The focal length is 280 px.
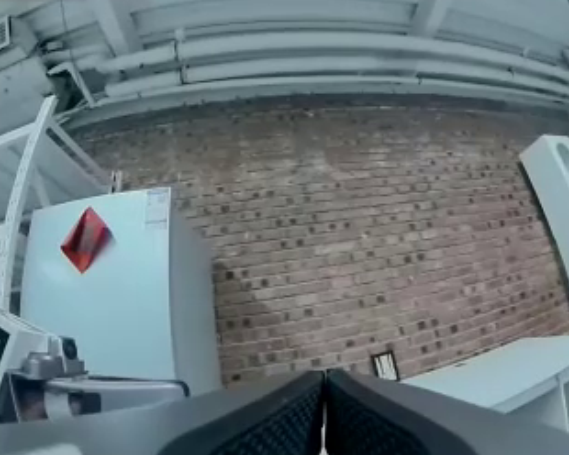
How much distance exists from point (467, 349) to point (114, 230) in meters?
1.62

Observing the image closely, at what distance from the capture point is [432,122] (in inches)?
68.17

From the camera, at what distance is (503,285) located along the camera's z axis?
128.8cm

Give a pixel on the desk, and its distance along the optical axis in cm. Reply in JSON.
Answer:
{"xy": [522, 369], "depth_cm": 71.9}

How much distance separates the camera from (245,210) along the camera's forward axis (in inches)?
58.64

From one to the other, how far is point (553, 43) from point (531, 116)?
2.532ft

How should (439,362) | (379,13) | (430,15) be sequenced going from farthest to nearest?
(379,13) → (430,15) → (439,362)

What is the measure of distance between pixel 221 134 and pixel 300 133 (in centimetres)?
48.5

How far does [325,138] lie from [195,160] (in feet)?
2.60

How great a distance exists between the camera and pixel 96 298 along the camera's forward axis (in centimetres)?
70.8

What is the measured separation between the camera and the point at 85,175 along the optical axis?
1.24 m

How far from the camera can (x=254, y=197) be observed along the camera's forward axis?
4.974ft

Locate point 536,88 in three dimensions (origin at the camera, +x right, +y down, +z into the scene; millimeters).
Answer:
(2193, -1290, 1725)

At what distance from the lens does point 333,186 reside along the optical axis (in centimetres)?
153.3

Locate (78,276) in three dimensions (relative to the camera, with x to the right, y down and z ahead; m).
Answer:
(-0.605, 0.134, 0.729)

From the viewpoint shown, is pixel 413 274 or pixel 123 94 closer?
pixel 413 274

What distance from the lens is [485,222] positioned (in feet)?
4.71

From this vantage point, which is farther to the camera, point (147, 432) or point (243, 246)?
point (243, 246)
